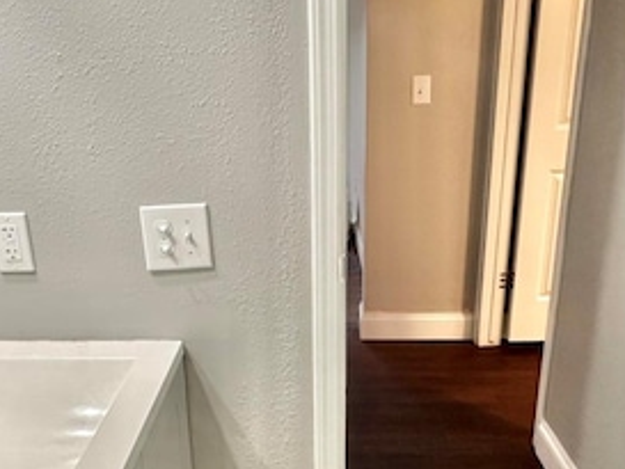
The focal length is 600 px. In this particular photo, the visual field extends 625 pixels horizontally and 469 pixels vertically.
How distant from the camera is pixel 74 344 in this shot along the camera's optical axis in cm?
118

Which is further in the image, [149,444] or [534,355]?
[534,355]

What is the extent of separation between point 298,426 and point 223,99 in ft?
2.22

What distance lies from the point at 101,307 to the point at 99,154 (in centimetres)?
30

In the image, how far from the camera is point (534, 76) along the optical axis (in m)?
2.66

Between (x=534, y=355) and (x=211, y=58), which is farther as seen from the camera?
(x=534, y=355)

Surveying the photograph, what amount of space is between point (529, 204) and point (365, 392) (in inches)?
44.5

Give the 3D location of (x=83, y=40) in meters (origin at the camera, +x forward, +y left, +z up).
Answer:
(1.04, 0.40, 0.34)

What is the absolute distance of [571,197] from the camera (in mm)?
1943

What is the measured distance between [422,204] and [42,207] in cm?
206

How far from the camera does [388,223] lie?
9.62 feet

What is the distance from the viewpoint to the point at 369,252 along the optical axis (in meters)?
2.99

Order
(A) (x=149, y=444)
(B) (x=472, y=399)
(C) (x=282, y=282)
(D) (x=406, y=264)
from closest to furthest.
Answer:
(A) (x=149, y=444)
(C) (x=282, y=282)
(B) (x=472, y=399)
(D) (x=406, y=264)

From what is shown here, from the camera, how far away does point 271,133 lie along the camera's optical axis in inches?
42.7

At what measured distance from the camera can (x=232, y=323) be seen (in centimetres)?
118

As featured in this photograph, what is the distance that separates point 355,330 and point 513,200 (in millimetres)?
1071

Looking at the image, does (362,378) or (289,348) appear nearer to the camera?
(289,348)

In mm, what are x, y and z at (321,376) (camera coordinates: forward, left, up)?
(1192, -15, -287)

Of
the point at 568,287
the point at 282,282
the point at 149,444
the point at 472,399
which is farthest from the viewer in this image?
the point at 472,399

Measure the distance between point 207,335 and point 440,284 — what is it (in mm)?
2052

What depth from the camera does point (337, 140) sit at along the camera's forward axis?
1.07 meters

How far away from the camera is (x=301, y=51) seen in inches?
41.2

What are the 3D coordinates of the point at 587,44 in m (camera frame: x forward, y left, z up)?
(1.83, -0.80, 0.56)
